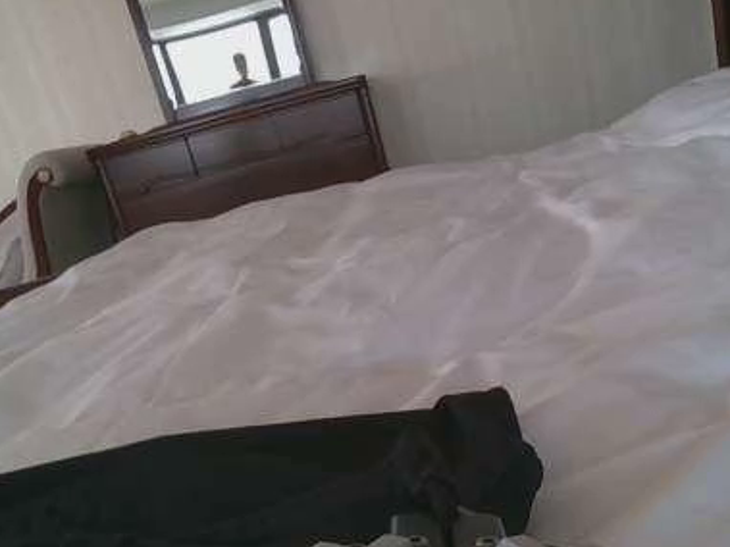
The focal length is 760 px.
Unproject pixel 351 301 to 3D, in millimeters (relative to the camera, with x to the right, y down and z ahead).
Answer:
(-12, 26, 681)

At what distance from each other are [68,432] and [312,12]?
316.3 centimetres

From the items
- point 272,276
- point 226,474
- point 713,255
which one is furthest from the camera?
point 272,276

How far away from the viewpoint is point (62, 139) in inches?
140.43

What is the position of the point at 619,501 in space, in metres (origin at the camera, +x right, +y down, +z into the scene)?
(0.105, 0.095, 0.300)

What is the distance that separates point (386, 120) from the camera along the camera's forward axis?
3533 mm

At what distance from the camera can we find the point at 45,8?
3461mm

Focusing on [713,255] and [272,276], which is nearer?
[713,255]

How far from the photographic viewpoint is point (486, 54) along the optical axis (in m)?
3.459

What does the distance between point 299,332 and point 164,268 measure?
59.4 centimetres

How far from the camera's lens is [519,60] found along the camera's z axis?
3458 mm

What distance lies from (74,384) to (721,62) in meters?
3.326

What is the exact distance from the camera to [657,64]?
3417mm

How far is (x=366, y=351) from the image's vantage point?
1.866 ft

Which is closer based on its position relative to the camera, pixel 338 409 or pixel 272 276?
pixel 338 409

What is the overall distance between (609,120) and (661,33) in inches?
16.65

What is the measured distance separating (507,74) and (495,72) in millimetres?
53

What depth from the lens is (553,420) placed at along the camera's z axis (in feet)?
1.243

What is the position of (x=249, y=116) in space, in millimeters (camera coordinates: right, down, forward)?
(-453, -613, 3098)

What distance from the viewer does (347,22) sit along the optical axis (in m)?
3.454

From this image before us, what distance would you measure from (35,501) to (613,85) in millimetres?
3467

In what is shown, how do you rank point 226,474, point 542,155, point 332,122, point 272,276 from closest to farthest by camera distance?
point 226,474 < point 272,276 < point 542,155 < point 332,122

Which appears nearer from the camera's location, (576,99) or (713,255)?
(713,255)
